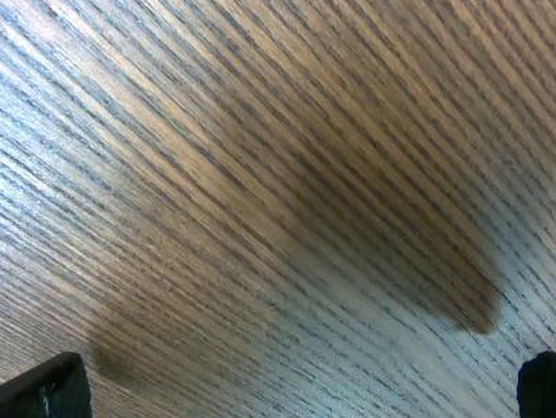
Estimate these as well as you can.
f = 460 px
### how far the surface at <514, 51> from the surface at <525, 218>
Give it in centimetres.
3.4

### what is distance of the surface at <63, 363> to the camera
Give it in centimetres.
9.0

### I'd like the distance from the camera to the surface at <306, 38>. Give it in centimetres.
7.8

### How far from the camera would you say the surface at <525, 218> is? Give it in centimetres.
9.0

